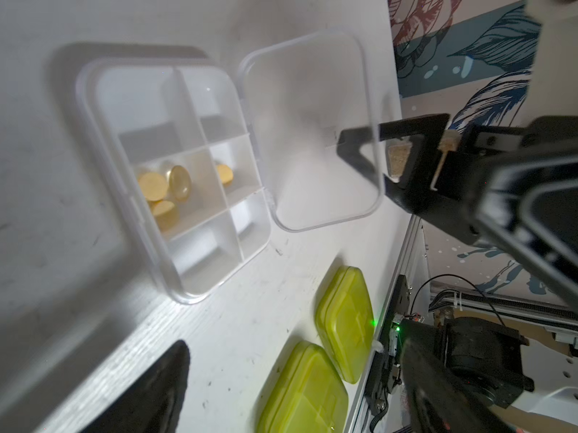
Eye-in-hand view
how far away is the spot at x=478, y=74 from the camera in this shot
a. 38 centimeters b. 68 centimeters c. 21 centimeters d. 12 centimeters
a. 38 centimeters
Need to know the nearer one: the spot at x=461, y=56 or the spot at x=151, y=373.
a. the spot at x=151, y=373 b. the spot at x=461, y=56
a. the spot at x=151, y=373
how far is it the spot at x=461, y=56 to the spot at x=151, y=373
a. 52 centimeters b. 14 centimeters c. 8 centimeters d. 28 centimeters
a. 52 centimeters
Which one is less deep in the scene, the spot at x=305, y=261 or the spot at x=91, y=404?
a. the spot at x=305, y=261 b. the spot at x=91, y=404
b. the spot at x=91, y=404
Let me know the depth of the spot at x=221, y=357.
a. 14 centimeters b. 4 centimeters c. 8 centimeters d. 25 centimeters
a. 14 centimeters
